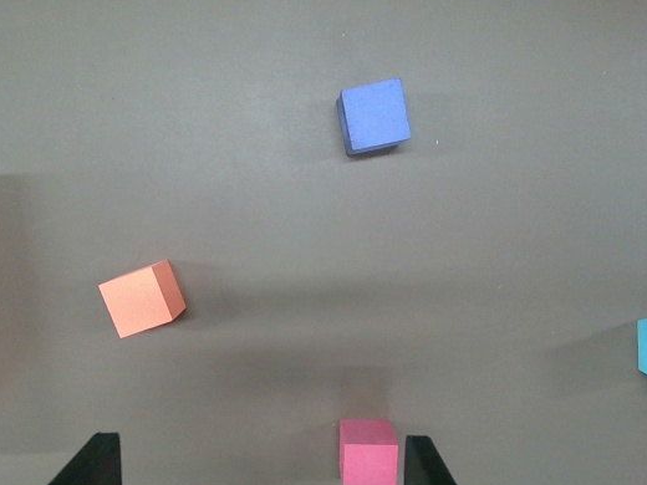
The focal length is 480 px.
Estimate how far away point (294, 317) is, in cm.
55.6
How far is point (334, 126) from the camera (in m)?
0.523
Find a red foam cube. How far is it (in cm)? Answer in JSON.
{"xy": [370, 455], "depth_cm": 51.7}
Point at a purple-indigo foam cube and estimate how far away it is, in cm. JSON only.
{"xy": [375, 117], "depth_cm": 46.3}
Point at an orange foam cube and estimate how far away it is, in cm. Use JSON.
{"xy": [141, 300], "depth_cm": 49.2}
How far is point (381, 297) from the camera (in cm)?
55.2
